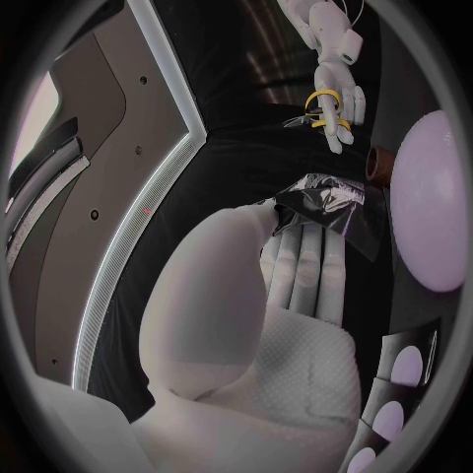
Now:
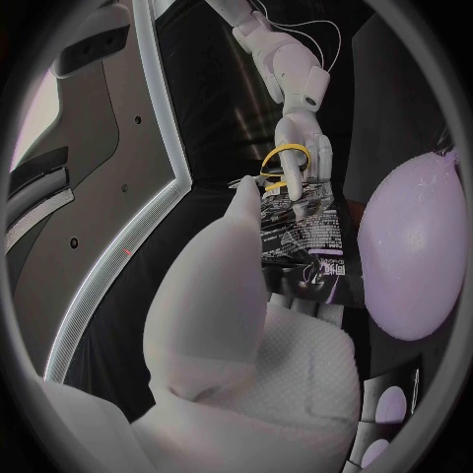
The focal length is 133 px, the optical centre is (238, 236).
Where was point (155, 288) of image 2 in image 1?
[177, 241]
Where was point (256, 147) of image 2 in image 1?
[272, 91]
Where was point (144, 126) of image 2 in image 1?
[150, 85]
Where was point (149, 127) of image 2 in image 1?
[156, 85]
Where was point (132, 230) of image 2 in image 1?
[150, 189]
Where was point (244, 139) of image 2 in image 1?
[260, 83]
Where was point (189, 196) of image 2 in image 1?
[205, 148]
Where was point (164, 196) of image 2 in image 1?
[179, 151]
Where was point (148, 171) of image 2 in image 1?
[160, 130]
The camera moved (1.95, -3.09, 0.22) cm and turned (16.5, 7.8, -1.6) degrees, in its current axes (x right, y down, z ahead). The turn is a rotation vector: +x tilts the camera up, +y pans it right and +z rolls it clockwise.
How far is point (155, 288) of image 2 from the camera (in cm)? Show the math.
Match in image 1: (177, 241)
Lens distortion: too large to triangulate
Estimated depth: about 84.3 cm
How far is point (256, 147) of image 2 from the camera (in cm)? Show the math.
Match in image 1: (272, 91)
Lens distortion: too large to triangulate
Estimated depth: about 119.3 cm
